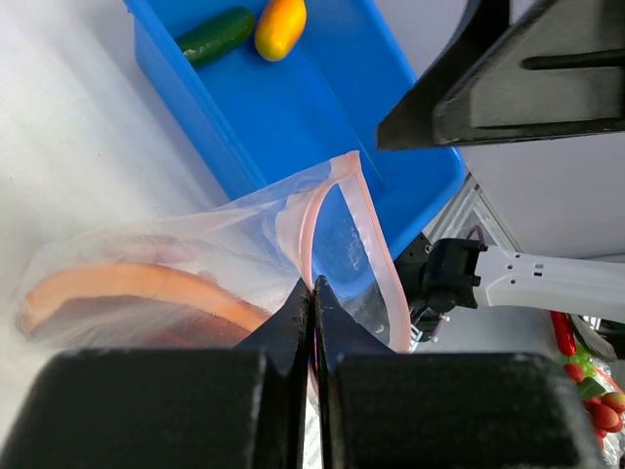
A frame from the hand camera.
Q: Please tell me the depth of the dark-green cucumber as seen from the camera. Use cm.
A: Approximately 46.8 cm.
Q: the surface at x=590, y=46 further than 30 cm from cam
Return a boolean.
A: False
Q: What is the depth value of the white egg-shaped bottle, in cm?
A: The camera can't see the white egg-shaped bottle from here.
Q: Estimate the real-world distance between the blue tray near x=322, y=108 and the surface at x=53, y=342. Use cm.
A: Close to 45.1 cm.
Q: Which is at a greater distance from the camera, the surface at x=603, y=249 or the surface at x=55, y=203?
A: I think the surface at x=603, y=249.
